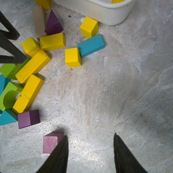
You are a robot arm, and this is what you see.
the purple cube located at (51, 142) offset left or right of the jaws:
0.074 m to the left
Own-frame vertical TCP shift toward the purple cube located at (51, 142):
down
jaw tips to the purple cube located at (51, 142) forward along the gripper's axis:
0.060 m
